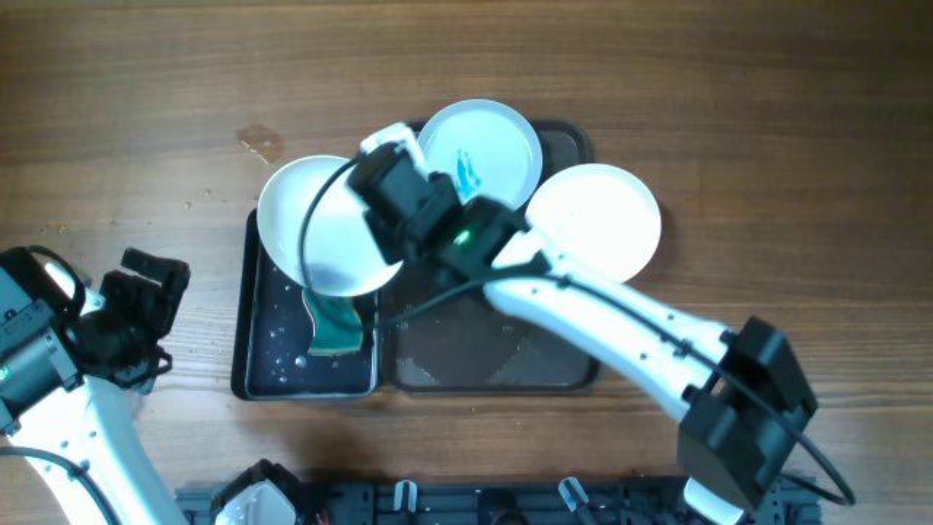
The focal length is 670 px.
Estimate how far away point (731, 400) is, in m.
0.483
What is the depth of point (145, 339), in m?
0.624
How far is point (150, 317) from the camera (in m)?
0.637
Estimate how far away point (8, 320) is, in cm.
51.2
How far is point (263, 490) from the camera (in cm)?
66.1
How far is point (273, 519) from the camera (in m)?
0.634
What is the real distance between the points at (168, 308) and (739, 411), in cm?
51.0
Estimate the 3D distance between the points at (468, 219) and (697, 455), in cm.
24.4
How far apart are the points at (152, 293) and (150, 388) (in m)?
0.112
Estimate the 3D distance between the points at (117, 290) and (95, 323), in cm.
6.6
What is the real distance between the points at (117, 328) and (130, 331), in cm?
1.6
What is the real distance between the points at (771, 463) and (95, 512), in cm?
44.8
